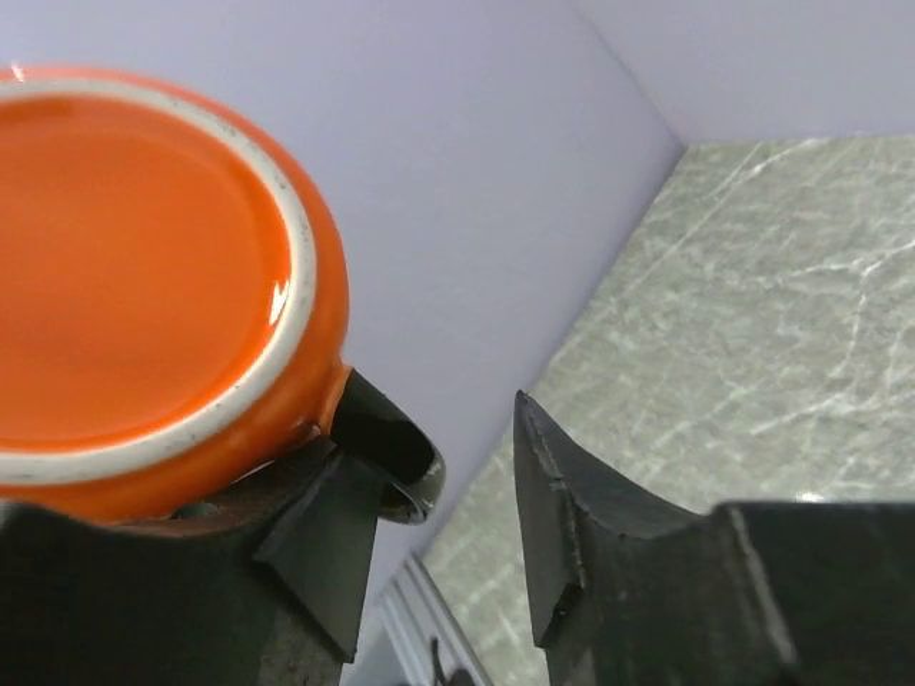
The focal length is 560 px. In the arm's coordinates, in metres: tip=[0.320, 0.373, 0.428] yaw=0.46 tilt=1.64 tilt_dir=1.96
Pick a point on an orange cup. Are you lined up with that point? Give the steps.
Orange cup: at (176, 300)
Going straight down, the gripper lands: below the image
Gap right in the image ≈ 0.014 m
Gap up in the image ≈ -0.025 m (as if seen from straight overhead; perspective puts the point's pixel above the landing spot)
Image right, in the arm's axes = (cos(yaw), sin(yaw)) = (cos(0.46), sin(0.46)) = (0.896, 0.444)
Image up, in the arm's axes = (-sin(yaw), cos(yaw)) = (-0.444, 0.896)
Move = gap right × image right + gap up × image up = 0.014 × (0.896, 0.444) + (-0.025) × (-0.444, 0.896) = (0.024, -0.016) m
New position = tip + move = (0.320, 0.373) + (0.024, -0.016) = (0.344, 0.357) m
Distance to move = √(0.024² + (-0.016)²) = 0.029 m
Lined up (within 0.02 m)? 0.029 ≥ 0.02, so no
